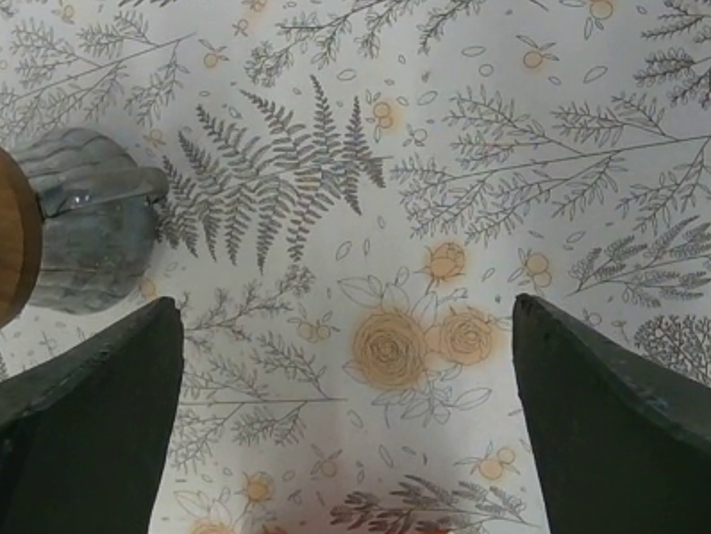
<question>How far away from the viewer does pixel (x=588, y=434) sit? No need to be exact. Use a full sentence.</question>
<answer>From the lens, pixel (x=588, y=434) is about 104 millimeters away.</answer>
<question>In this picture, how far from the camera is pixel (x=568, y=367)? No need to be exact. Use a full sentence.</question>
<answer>From where the picture was taken, pixel (x=568, y=367) is about 112 millimeters away.</answer>
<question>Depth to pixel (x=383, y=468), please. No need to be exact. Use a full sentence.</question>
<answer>Pixel (x=383, y=468) lies at roughly 380 millimeters from the camera.</answer>
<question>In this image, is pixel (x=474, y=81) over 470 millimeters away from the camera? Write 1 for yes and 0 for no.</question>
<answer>0</answer>
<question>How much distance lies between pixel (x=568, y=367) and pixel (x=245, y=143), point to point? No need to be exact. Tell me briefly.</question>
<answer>Straight-line distance, pixel (x=568, y=367) to pixel (x=245, y=143): 303 millimeters.</answer>
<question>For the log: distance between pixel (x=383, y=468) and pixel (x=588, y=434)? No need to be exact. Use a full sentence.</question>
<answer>The direct distance between pixel (x=383, y=468) and pixel (x=588, y=434) works out to 289 millimeters.</answer>
